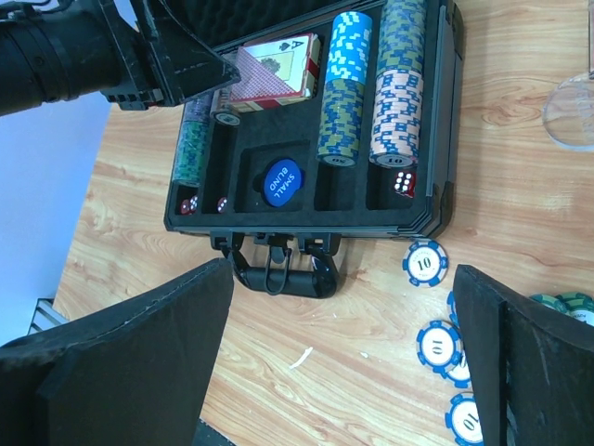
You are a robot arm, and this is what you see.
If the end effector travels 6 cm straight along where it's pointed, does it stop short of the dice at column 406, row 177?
Yes.

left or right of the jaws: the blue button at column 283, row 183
Going by the photo, left.

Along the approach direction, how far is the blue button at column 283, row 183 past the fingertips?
Around 197 mm to go.

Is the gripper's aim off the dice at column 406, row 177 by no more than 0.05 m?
No.

